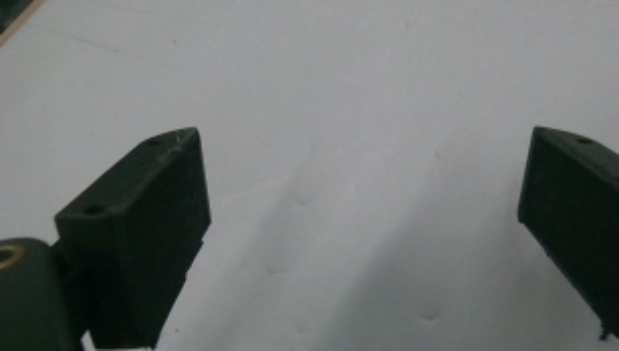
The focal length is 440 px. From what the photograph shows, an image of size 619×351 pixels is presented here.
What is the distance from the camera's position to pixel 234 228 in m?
0.20

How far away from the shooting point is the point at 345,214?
0.18 metres

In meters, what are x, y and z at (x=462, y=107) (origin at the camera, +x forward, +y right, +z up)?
(0.189, 0.068, 0.030)

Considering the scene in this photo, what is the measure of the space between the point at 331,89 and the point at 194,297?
0.12 meters

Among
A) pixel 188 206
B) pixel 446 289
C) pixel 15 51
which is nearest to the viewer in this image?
pixel 188 206

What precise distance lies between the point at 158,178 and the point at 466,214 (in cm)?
12.0

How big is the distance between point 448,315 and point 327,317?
43 mm

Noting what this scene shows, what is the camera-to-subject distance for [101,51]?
1.027 ft

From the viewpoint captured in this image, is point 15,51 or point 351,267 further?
point 15,51

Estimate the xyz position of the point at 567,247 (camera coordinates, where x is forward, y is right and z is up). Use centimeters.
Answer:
(9.5, 5.9, -1.6)

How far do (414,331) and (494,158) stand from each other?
77mm

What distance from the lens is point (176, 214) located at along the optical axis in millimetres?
92

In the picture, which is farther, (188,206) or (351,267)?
(351,267)

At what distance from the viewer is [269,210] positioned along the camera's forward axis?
19.5 cm

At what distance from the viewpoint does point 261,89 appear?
23.9 centimetres

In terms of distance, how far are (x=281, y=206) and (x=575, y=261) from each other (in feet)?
0.41

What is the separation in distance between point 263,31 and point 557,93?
16.6cm

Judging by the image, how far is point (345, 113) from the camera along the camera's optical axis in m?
0.21

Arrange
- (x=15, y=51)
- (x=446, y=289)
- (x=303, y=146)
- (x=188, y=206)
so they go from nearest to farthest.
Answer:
(x=188, y=206) < (x=446, y=289) < (x=303, y=146) < (x=15, y=51)

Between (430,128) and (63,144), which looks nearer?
(430,128)

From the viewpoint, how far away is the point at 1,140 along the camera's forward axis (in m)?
0.30

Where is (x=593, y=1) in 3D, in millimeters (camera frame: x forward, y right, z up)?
(196, 134, 82)

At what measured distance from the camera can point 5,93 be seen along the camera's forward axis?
32.6 centimetres
